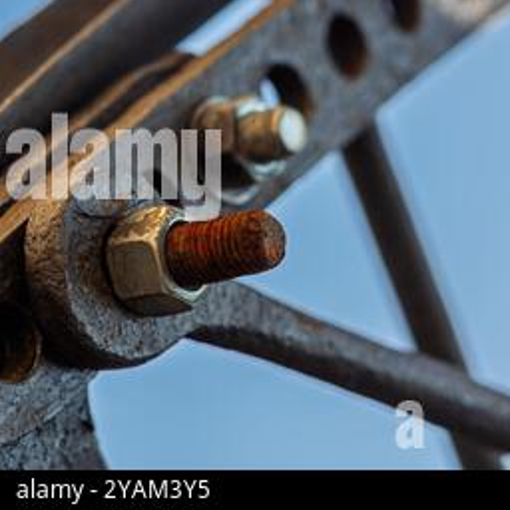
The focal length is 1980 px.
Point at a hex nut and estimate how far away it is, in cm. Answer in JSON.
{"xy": [146, 263], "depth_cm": 49.4}
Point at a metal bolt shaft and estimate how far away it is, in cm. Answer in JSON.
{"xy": [224, 248], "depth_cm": 48.5}
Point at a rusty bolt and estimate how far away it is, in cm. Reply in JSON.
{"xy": [186, 255], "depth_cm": 49.3}
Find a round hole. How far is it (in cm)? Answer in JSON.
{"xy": [10, 343], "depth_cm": 51.0}
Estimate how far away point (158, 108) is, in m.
0.569
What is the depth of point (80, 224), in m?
0.501
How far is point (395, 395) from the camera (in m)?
0.585
